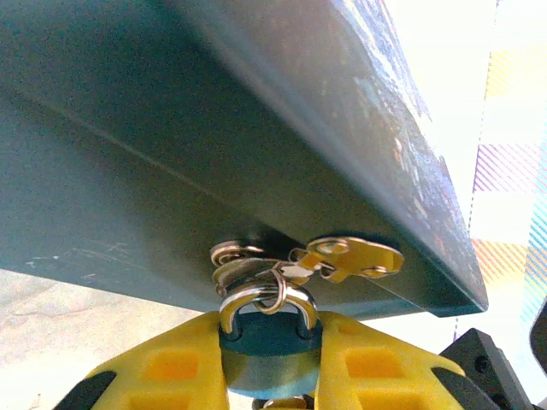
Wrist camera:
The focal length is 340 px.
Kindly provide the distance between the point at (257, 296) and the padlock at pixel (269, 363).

0.016 m

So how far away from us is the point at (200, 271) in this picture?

0.094 m

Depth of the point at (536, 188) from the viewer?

0.558 m

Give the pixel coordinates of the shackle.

(229, 312)

